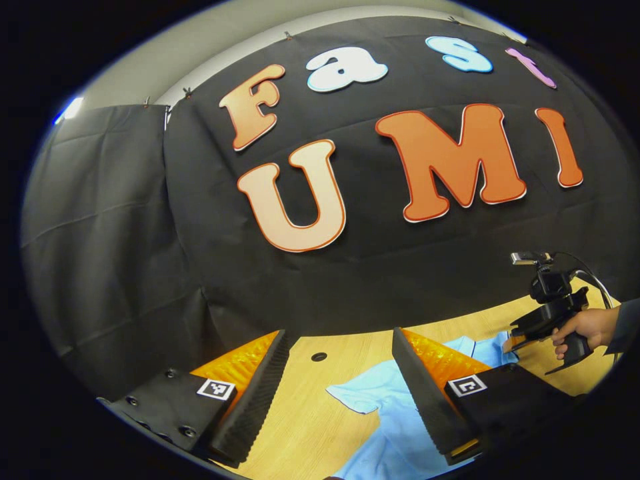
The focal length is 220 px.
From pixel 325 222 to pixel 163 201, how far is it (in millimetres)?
745

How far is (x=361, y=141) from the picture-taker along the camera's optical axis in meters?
0.483

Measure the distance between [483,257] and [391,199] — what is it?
32.0 cm

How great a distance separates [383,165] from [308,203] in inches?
9.21

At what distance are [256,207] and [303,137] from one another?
0.915 feet

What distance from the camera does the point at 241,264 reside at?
2.344 ft

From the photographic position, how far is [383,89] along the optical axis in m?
0.419

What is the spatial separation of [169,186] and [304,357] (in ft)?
3.208

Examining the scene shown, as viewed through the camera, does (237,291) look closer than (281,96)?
No

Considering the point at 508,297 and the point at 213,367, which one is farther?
the point at 508,297

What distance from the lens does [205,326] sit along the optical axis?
0.731 m

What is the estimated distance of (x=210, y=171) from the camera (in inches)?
27.05

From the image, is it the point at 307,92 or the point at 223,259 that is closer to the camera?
the point at 307,92

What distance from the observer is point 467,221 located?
45.1cm

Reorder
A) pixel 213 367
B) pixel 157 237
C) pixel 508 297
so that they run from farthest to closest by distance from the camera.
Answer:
1. pixel 157 237
2. pixel 508 297
3. pixel 213 367

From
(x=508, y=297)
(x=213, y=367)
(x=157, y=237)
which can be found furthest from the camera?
(x=157, y=237)

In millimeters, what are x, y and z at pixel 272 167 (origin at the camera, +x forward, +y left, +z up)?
(595, 146, 248)

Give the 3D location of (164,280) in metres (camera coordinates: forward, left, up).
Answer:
(0.666, 0.621, -0.173)

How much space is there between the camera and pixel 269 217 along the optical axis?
634 millimetres

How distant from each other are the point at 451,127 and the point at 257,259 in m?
0.731

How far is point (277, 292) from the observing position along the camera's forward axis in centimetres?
70.3

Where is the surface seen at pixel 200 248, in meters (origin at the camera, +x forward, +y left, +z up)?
(0.756, 0.478, -0.034)

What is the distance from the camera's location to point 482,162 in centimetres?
38.5
